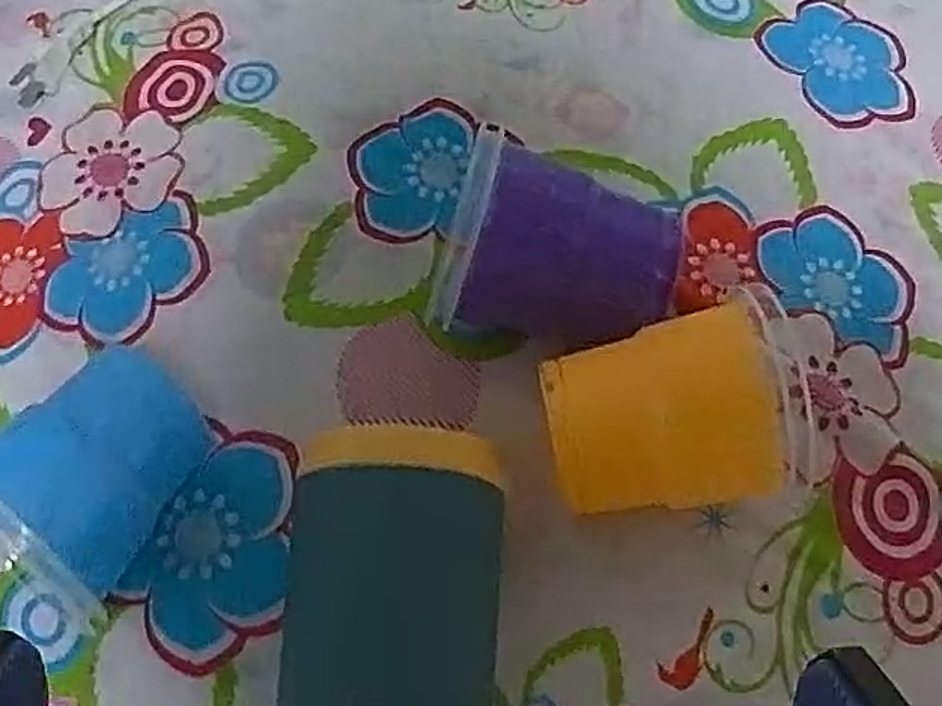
[request] Which of the purple cup at (551, 255) or the yellow cup at (668, 417) sits with a smaller gap to the image's upper border?
[reply] the purple cup
[request] After a top-bottom mirror of this image, would the yellow cup at (668, 417) sit in the right or left half?
[reply] right
[request] If the image is read out row by row starting from the top, is the yellow cup at (668, 417) reached after the purple cup at (551, 255)?
[reply] yes
[request] If I poke the yellow cup at (668, 417) on its left side, will it slide toward the centre of the photo?
[reply] no
